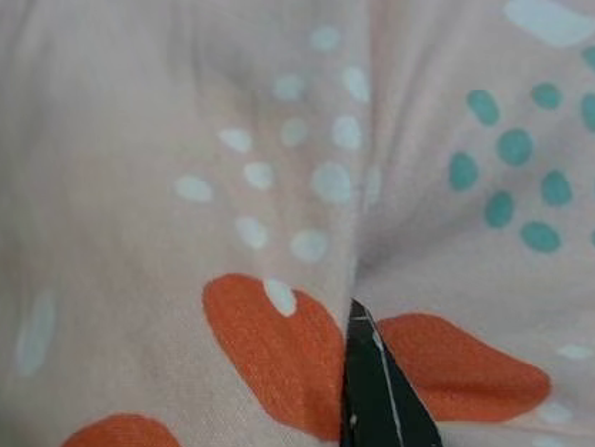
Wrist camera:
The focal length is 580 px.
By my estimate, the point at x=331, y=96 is 108 millimetres from the camera.
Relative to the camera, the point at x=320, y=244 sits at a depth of 93 millimetres.
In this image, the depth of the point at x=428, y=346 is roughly 103 millimetres.
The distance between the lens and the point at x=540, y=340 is 106 millimetres.
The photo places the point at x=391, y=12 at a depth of 125 millimetres.
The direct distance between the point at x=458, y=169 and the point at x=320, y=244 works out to 38 millimetres.
